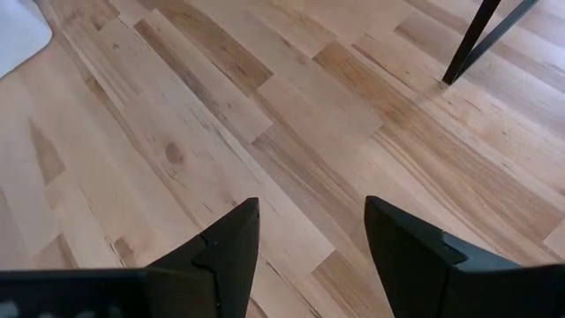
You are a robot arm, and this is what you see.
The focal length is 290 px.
### How far would I have to move to get from the surface at (430,143) to the surface at (15,88) in a straight line in millimetres? Leave out the unit.
585

### The surface at (447,226) — depth in millimetres? Leave out the unit.
263

### How far would I have to move to get from the surface at (403,306) to the surface at (74,240) in a straight line in millimetres? Leave out the unit.
376

### Let me know the depth of the surface at (74,240). (Unit: millimetres) Leave out the unit.
327

### Am I right that the surface at (15,88) is closer to the camera than the surface at (377,130), or not? True or false?
False

### Quick check: how far is the surface at (447,226) from the surface at (392,215) in millimetres? Leave out the unit.
216

